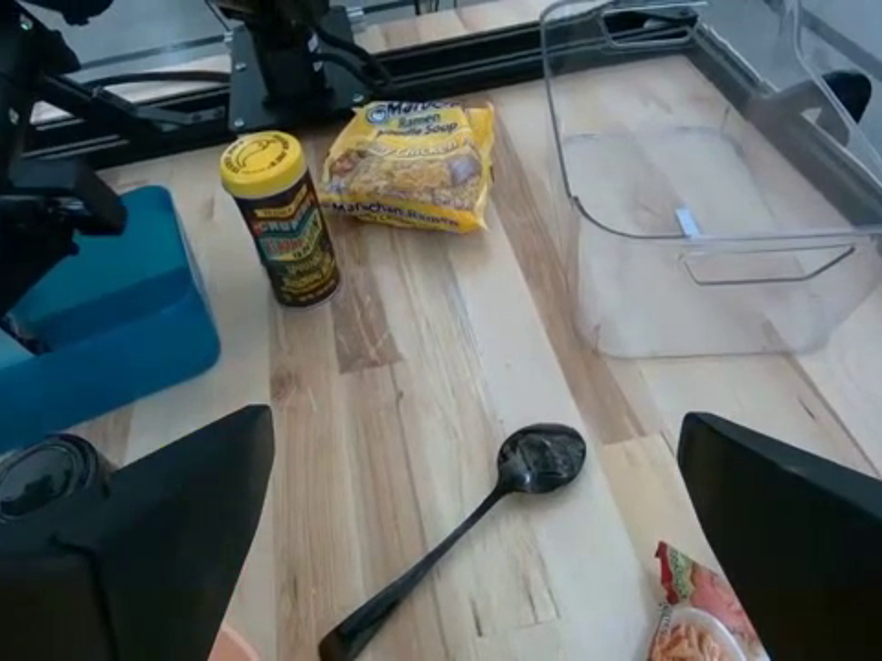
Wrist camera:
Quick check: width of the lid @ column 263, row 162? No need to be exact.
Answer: ~5 centimetres
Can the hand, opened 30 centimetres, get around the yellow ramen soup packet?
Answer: Yes
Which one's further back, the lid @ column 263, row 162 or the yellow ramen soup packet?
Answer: The yellow ramen soup packet
